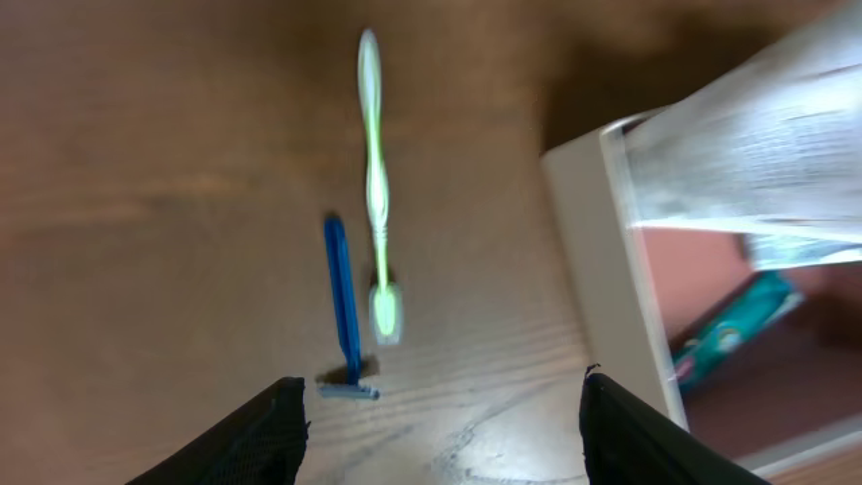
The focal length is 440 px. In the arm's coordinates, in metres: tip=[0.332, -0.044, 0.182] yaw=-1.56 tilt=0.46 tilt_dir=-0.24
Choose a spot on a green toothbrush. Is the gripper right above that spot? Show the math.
Green toothbrush: pixel (384, 298)
Where the gripper would land: (396, 290)
Error right in the image: about -0.007 m
Error up in the image: about -0.005 m
Image right, in the arm's axes = (cos(yaw), sin(yaw)) = (cos(-1.56), sin(-1.56)) = (0.011, -1.000)
Image up, in the arm's axes = (-sin(yaw), cos(yaw)) = (1.000, 0.011)
Move = error right * image right + error up * image up = -0.007 * (0.011, -1.000) + (-0.005) * (1.000, 0.011) = (-0.005, 0.007) m
Target = tip + move = (0.332, -0.044) + (-0.005, 0.007) = (0.327, -0.037) m
Length of the move = sqrt((-0.005)^2 + 0.007^2) = 0.009 m
Lined up (within 0.02 m)? 0.009 < 0.02, so yes
